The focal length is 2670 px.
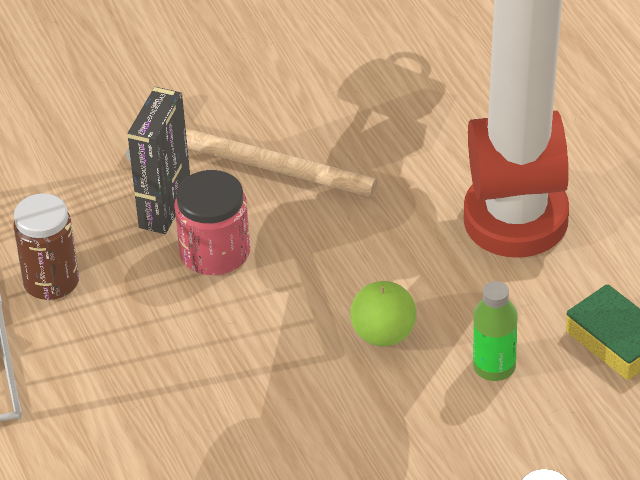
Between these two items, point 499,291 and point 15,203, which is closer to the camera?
point 499,291

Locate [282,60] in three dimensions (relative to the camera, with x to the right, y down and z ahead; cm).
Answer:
(-5.0, -24.0, 356.9)

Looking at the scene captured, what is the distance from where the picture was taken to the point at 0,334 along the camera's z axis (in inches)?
125.36

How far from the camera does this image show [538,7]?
9.787ft

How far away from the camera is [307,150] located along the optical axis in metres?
3.448

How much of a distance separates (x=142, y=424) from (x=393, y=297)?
13.08 inches

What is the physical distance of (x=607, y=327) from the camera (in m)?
3.169

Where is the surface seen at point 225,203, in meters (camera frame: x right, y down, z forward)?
(-0.115, -0.044, 3.236)

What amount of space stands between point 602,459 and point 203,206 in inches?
22.57

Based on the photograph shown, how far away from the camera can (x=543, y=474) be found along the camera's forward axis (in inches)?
115.05

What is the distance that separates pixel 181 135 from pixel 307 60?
31.0cm

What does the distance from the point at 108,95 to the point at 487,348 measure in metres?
0.703

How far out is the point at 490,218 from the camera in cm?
330.3

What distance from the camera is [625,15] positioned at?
3.607 m

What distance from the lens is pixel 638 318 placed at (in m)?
3.177

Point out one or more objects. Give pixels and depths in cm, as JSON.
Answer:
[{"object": "jar", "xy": [45, 246], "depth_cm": 320.6}, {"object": "box", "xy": [158, 158], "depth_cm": 325.9}]

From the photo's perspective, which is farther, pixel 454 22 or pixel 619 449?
pixel 454 22

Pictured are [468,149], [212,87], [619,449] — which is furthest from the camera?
[212,87]
